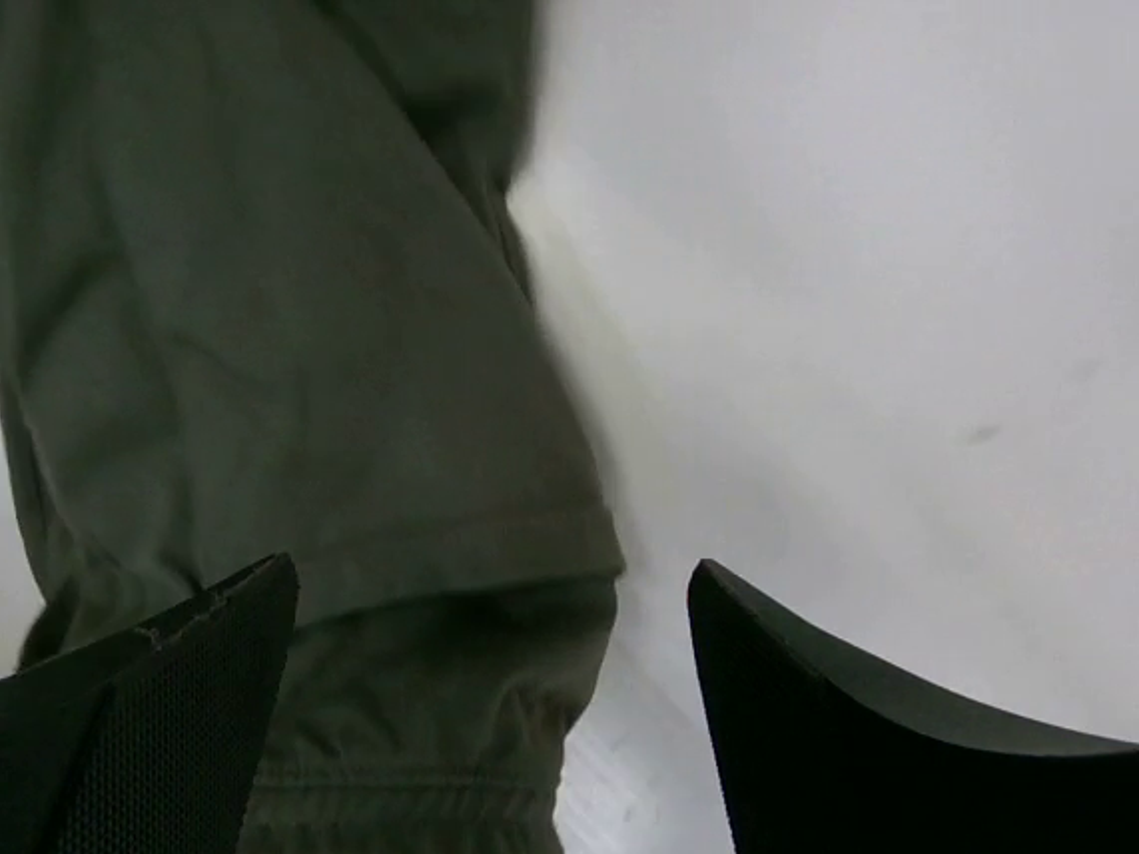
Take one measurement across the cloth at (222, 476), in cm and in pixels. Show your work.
Actual span: about 18.8 cm
Opposite edges: (17, 510), (574, 419)
Span in pixels = sqrt((574 - 17)^2 + (510 - 419)^2) = 564 px
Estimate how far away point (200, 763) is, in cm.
10.6
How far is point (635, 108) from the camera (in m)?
0.23
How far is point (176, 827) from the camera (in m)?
0.10
